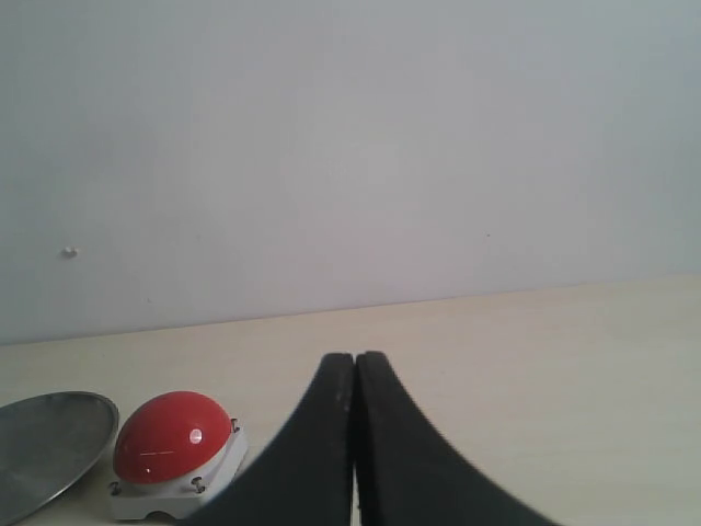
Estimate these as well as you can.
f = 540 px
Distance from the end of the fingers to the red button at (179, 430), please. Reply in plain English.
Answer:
The distance separating the red button at (179, 430) from the fingertips is 33.8 centimeters.
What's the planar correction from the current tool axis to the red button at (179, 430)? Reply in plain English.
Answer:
The alignment correction needed for the red button at (179, 430) in the tool frame is 12.8 centimeters to the left and 20.4 centimeters down.
